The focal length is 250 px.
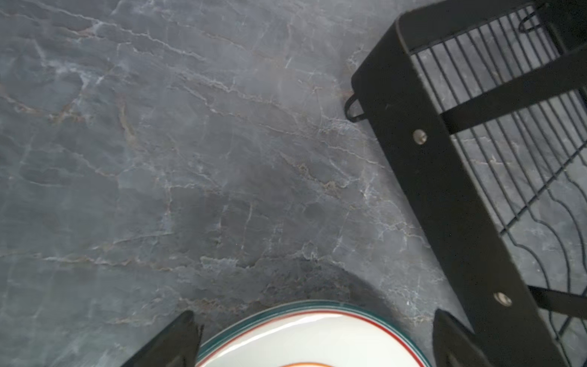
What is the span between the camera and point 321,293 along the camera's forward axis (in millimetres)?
163

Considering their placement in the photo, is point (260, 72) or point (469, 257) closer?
point (469, 257)

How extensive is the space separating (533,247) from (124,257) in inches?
11.88

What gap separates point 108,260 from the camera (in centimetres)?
13.9

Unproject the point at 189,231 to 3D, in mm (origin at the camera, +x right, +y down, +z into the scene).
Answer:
(-58, 25, 150)

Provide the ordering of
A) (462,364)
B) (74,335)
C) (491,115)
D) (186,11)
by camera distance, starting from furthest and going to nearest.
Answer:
(186,11), (74,335), (491,115), (462,364)

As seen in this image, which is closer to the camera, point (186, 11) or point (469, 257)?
point (469, 257)

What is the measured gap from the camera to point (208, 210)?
15.4cm

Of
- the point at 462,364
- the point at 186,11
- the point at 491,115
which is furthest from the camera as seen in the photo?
the point at 186,11

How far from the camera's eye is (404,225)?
0.187 metres

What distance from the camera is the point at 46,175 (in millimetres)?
138

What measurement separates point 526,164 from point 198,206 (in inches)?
11.90

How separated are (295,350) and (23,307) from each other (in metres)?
0.129

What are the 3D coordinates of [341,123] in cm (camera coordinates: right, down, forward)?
(3.7, -4.2, 18.7)

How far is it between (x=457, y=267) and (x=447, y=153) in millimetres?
72

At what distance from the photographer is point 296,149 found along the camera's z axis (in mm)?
174

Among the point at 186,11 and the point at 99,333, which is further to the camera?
the point at 186,11

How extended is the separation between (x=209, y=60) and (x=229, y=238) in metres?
0.107

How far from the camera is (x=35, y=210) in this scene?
0.443 feet

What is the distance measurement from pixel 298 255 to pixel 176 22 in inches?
6.27

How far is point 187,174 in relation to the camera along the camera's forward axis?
0.154 meters

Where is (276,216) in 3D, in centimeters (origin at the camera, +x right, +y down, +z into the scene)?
(-1.0, 2.0, 16.4)

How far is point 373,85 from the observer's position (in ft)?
0.492
